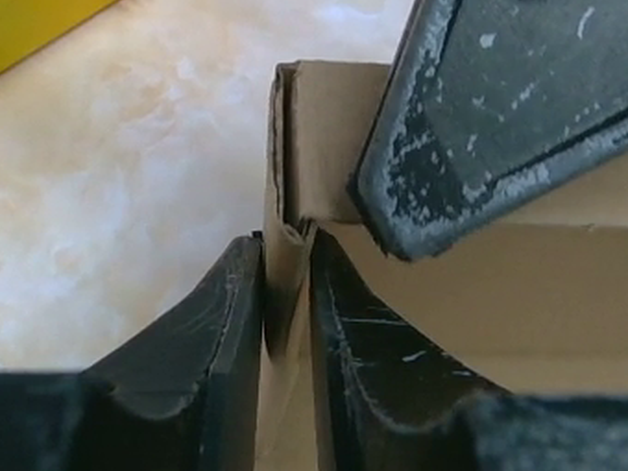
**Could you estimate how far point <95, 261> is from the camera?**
23.5 centimeters

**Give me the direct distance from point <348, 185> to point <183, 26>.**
21.3 centimeters

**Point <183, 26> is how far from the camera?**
29.3 centimeters

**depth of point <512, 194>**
9.1 centimeters

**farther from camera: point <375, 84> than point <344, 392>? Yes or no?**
Yes

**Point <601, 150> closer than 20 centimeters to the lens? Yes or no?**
Yes

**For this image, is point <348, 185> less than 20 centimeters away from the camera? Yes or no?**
Yes

